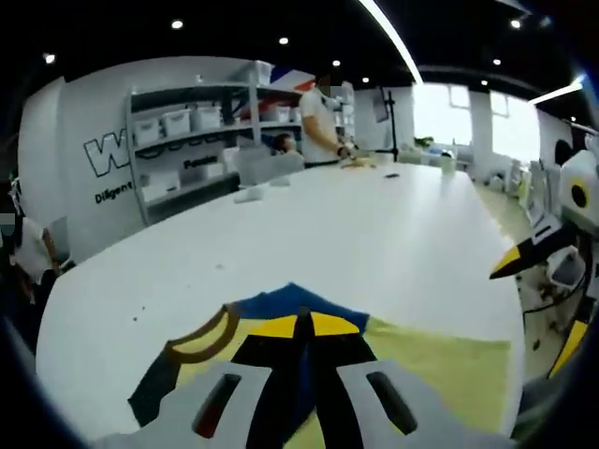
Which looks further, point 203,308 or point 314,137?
point 314,137

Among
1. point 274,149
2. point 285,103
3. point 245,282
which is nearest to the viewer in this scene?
point 245,282

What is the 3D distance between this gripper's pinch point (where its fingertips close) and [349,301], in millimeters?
191

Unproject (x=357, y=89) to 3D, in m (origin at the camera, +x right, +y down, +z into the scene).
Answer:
(1.604, -3.980, 4.737)

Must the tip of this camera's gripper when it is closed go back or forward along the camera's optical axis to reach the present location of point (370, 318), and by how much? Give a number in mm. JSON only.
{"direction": "forward", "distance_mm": 116}

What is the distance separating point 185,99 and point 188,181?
108.3 centimetres

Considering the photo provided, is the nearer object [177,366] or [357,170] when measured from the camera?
[177,366]

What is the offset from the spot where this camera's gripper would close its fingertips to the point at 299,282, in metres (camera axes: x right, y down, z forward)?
(-0.006, 0.053, 0.217)

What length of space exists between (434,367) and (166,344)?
36.6 cm

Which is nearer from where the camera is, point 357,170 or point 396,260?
point 396,260

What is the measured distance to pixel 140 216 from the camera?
178.6 cm

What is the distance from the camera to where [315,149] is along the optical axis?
1.59 meters

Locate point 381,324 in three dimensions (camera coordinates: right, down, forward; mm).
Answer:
(106, 136, 231)

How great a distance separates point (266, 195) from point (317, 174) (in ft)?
1.56

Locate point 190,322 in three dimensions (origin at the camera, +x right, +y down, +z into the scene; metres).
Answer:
(-0.184, 0.160, 0.257)

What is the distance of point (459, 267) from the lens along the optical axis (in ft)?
1.00

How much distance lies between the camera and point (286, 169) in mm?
1462

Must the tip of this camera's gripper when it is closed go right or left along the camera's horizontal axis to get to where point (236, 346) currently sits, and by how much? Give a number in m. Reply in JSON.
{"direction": "left", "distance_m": 0.087}

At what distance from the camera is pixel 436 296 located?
0.25 metres

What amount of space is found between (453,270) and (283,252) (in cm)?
36.7

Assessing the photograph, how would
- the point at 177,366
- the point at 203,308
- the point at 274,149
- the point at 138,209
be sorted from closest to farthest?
the point at 177,366, the point at 203,308, the point at 138,209, the point at 274,149

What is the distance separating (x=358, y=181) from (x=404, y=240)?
60.6 centimetres

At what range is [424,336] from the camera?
0.20m

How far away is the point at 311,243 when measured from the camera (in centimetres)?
46.3

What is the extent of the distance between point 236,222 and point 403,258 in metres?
0.51

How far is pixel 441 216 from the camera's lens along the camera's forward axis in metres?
0.52

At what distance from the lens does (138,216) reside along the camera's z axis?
1754 millimetres
